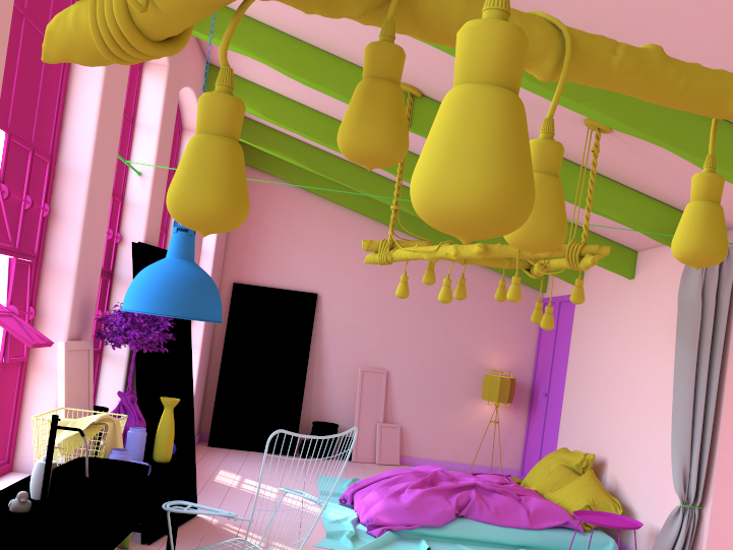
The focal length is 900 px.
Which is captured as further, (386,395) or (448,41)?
(386,395)

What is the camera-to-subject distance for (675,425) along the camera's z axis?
265 inches

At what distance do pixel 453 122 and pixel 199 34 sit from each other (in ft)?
21.5

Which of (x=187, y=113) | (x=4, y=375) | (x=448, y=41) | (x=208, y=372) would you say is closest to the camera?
(x=448, y=41)

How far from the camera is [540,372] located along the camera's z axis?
12.3 m

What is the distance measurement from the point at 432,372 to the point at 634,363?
169 inches

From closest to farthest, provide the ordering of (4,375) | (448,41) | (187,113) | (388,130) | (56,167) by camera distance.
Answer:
1. (388,130)
2. (448,41)
3. (4,375)
4. (56,167)
5. (187,113)

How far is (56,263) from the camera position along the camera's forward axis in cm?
527

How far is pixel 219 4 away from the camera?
114 centimetres

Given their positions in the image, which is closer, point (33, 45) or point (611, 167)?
point (33, 45)

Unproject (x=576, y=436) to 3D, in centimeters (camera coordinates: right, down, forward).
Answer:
(241, 185, 1014)

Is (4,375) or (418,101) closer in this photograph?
(4,375)

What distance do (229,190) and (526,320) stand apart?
38.7ft

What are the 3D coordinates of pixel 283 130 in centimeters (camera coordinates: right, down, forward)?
(-95, -166, 1062)

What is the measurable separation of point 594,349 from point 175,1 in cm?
934

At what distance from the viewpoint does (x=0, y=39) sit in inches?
147

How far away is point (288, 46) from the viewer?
6.92 m

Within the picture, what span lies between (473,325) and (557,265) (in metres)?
6.40

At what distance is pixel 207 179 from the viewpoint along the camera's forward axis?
1110mm

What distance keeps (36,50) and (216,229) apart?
13.5 feet

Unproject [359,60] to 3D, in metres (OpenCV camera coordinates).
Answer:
(-0.05, -1.59, 6.81)

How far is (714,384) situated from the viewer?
6.64m

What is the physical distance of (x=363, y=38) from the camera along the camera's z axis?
6.28 metres
